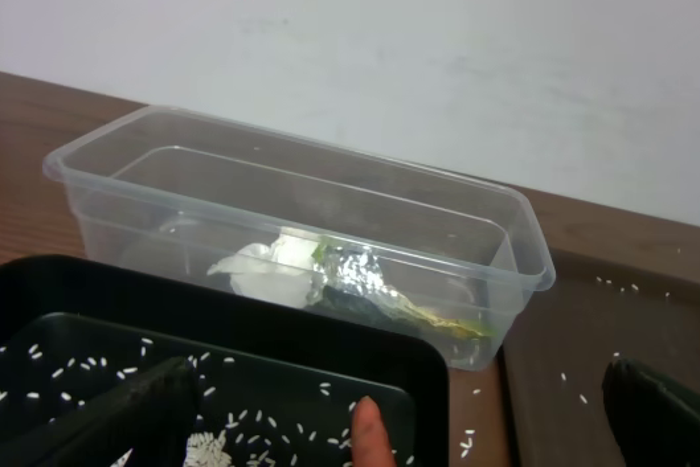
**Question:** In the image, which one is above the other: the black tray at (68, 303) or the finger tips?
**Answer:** the black tray at (68, 303)

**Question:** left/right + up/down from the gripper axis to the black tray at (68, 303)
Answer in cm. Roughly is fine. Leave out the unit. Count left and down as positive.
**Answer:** (+22, +9)

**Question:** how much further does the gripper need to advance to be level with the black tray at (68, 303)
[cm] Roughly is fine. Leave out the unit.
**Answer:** 15

